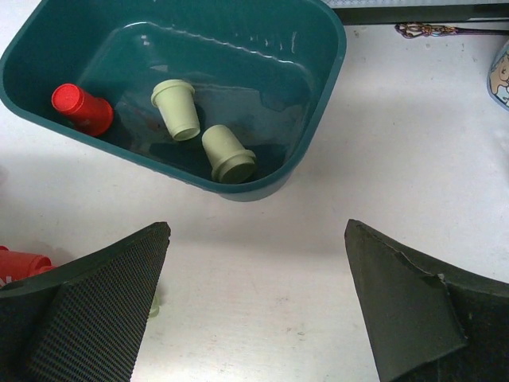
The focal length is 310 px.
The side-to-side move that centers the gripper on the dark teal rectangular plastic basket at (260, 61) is 0.9 centimetres right.
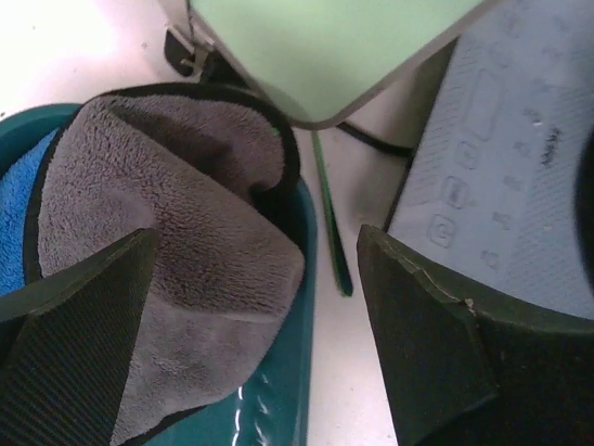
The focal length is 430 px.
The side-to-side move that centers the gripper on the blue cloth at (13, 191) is 10.2 centimetres left.
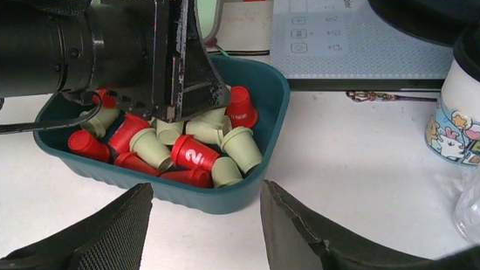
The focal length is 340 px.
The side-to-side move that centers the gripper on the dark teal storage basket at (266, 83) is 6.7 centimetres right.
